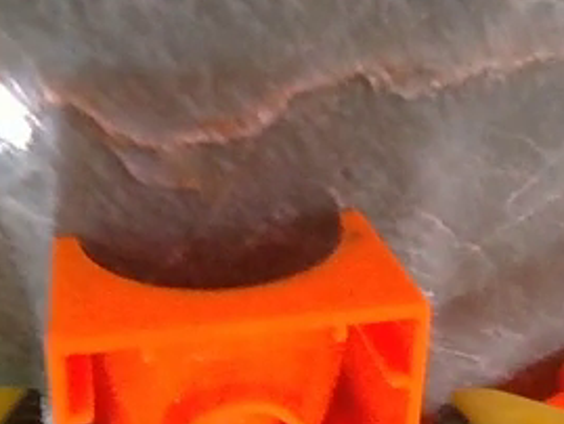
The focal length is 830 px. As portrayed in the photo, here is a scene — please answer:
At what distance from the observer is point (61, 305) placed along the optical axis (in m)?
0.070

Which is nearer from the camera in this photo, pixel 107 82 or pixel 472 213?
pixel 107 82

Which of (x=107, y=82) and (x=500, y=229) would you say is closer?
(x=107, y=82)

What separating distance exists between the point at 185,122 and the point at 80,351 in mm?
22

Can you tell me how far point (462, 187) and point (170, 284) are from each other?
0.032m

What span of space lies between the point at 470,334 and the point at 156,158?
0.051 meters

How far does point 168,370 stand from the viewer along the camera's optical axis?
73 mm

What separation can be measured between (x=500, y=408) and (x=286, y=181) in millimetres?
31

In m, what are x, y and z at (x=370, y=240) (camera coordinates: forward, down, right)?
(0.081, 0.003, 0.008)

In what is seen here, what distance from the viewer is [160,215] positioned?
8.2 centimetres

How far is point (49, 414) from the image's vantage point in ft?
0.329

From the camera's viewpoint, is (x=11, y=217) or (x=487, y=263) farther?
(x=487, y=263)

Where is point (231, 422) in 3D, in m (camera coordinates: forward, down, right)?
(0.077, 0.019, -0.005)

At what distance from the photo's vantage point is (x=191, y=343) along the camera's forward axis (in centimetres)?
7.1

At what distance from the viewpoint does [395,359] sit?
7.5 cm

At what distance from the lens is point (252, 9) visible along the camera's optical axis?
0.221 ft

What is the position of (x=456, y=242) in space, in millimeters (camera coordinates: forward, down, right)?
(94, 3, 19)

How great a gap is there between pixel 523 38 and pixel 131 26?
3.6 centimetres

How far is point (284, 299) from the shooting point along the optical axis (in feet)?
0.233

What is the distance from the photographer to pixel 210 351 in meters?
0.072

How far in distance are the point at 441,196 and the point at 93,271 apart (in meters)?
0.037
